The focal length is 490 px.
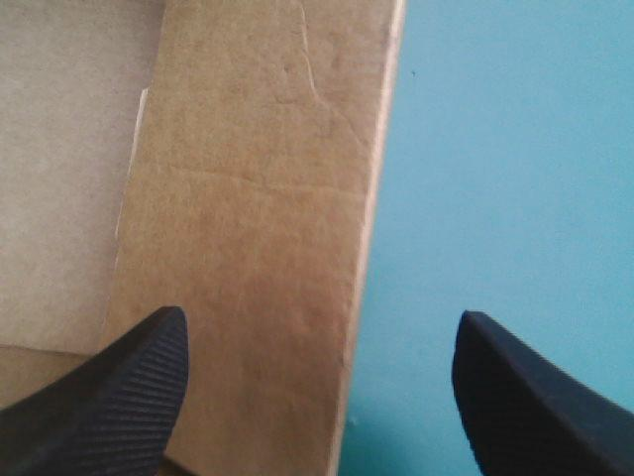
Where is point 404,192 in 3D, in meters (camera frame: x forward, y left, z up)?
(0.244, -0.044, 0.011)

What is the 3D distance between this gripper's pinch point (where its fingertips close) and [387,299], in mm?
123

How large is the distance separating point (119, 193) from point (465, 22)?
7.49 inches

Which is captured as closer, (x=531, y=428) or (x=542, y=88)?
(x=531, y=428)

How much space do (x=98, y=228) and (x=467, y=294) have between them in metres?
0.180

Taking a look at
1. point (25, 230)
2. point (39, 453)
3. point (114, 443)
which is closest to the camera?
point (39, 453)

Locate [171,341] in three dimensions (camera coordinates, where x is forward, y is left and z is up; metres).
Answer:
(0.108, 0.032, -0.028)

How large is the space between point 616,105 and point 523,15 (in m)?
0.068

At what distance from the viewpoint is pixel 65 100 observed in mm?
228

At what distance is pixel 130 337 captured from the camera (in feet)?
0.328

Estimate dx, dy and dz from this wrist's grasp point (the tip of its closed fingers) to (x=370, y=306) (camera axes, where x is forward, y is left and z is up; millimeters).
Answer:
(117, -26, -13)

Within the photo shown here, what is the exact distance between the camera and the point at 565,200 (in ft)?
0.829

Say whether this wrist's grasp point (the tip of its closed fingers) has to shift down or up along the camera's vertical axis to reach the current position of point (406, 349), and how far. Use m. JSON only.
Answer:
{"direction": "down", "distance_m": 0.034}

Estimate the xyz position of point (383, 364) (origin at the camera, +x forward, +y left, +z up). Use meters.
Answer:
(0.238, -0.033, -0.073)

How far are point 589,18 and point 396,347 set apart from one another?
7.78 inches

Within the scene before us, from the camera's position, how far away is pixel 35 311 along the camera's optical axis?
0.729 ft

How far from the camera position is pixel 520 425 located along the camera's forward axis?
0.088 metres

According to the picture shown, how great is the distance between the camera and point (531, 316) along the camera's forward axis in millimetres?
248

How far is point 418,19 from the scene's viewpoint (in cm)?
24.8

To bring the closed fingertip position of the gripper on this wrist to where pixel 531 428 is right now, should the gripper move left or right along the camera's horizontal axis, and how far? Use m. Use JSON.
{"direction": "right", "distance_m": 0.035}

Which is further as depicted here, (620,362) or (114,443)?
(620,362)

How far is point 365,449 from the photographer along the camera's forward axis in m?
0.236

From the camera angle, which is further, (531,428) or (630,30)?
(630,30)

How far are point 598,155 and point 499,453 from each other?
0.684 feet

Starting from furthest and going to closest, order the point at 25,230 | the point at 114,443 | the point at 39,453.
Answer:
the point at 25,230 > the point at 114,443 > the point at 39,453

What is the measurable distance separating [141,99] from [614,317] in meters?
0.258

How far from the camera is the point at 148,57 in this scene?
23.4 cm
